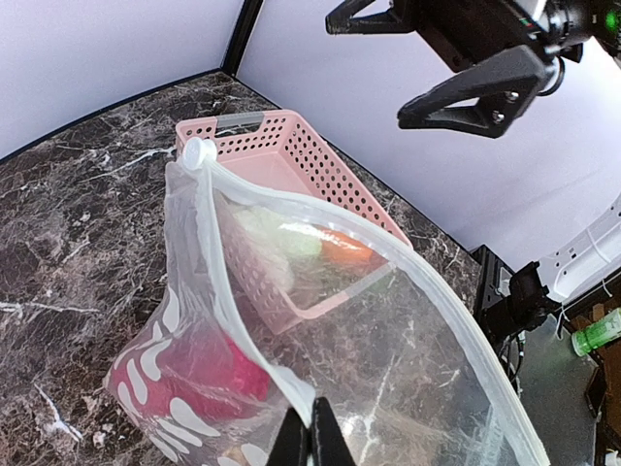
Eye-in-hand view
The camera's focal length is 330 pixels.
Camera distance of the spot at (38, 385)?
22.6 cm
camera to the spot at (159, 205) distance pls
40.8 cm
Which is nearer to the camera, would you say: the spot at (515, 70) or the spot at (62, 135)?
the spot at (515, 70)
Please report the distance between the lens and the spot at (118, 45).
42.6 cm
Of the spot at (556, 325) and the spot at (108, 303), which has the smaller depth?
the spot at (108, 303)
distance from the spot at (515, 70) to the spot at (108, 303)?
38.8 cm
